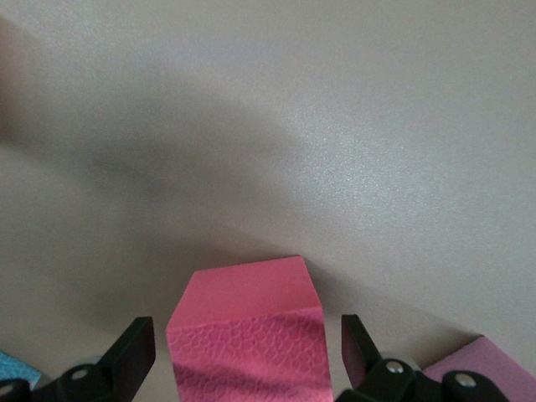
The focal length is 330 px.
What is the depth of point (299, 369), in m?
0.12
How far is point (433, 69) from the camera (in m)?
0.16
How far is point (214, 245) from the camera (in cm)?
17.4
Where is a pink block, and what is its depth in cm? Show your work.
Pixel: (246, 337)
Edge pixels: (169, 345), (323, 327)
Span in pixels = sqrt((323 - 169)**2 + (345 - 327)**2) = 155 px
Real span ~ 5.8 cm
Depth = focal length * real span / span in pixels = 330 * 5.8 / 155 = 12.3 cm
